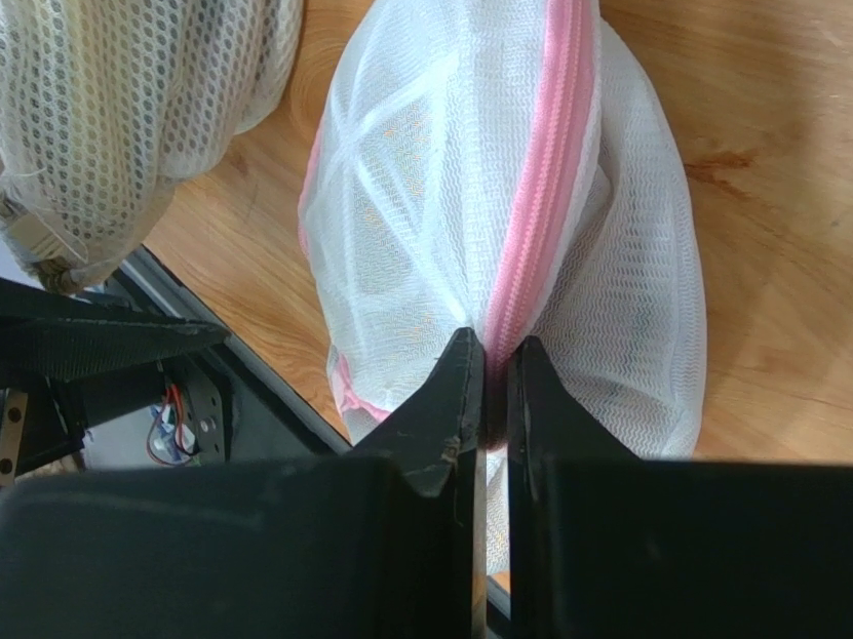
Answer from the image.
(1) Are my fingertips within 2 cm of the bag @ (473,177)? Answer yes or no.
Solution: No
